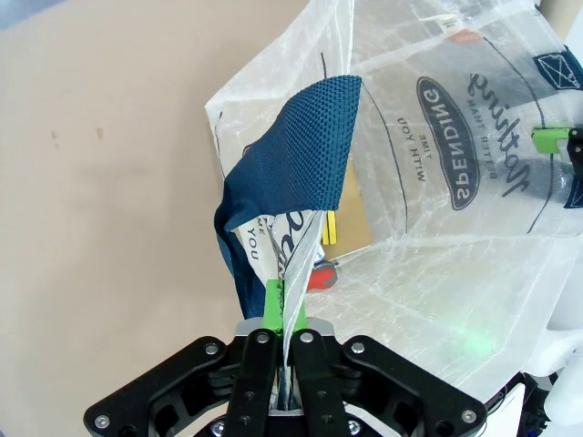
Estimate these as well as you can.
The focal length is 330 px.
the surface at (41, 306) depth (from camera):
30.5 centimetres
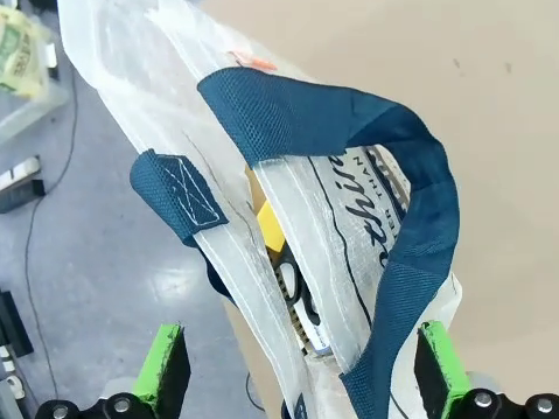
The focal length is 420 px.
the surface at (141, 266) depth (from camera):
146.8 centimetres
